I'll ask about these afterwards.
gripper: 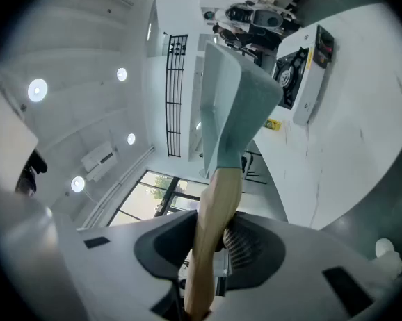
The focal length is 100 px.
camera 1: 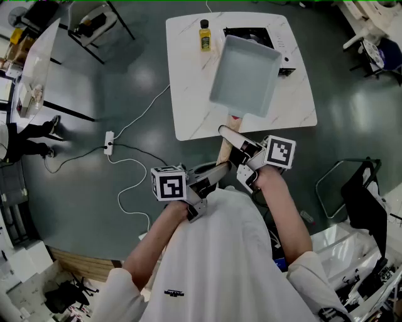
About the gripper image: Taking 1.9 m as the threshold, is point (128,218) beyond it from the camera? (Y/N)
Y
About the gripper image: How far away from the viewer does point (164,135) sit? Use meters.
5.53 m or so.
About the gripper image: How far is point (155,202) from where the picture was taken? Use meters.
Approximately 4.30 m.
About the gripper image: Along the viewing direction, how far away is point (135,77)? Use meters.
It's 3.60 m away.
